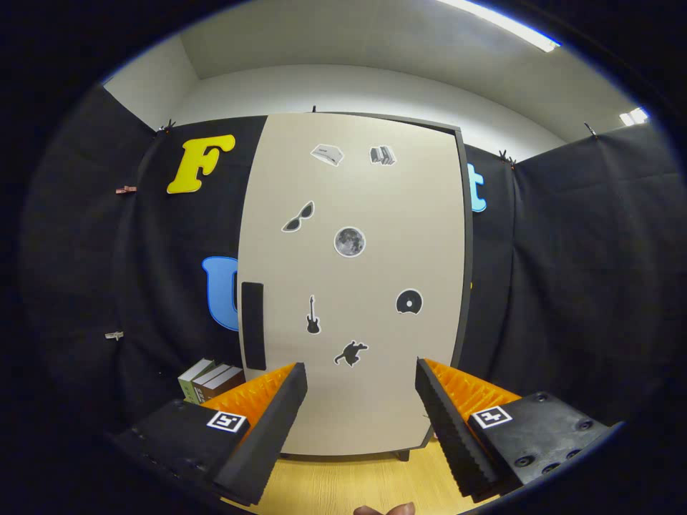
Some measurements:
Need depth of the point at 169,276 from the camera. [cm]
72.8 centimetres or so.
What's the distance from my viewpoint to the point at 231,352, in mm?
Close to 755 millimetres.
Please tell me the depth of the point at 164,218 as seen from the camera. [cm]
Close to 74.7 centimetres.
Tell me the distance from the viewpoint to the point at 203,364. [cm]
I'd say 50.3 centimetres.
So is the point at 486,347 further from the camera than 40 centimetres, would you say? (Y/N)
Y
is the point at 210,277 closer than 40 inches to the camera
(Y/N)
Y
